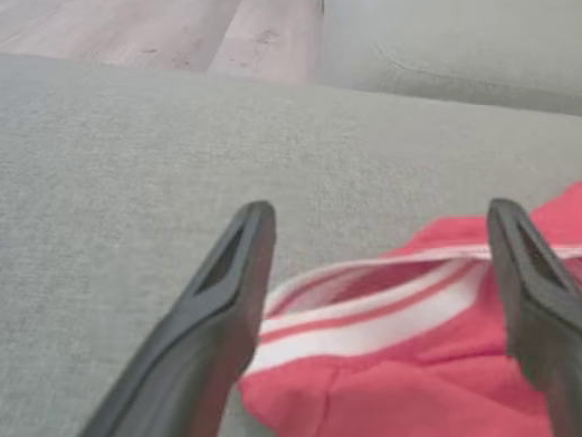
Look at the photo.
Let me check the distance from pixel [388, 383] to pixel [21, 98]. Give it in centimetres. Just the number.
27.8
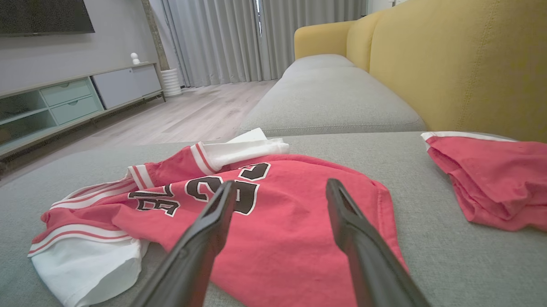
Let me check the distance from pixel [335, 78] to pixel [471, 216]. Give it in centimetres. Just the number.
93.7
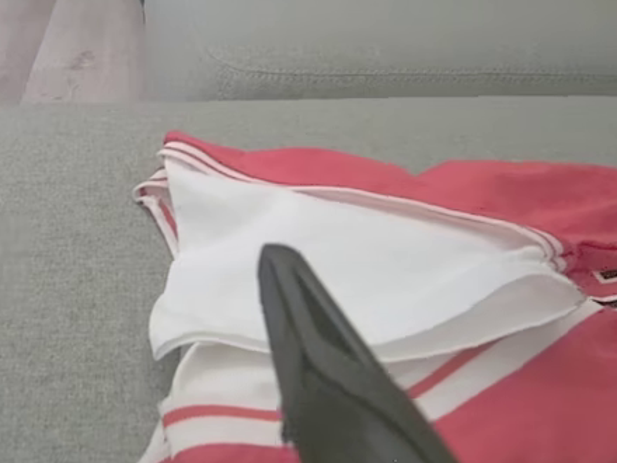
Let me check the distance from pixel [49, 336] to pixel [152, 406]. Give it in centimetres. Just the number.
4.7
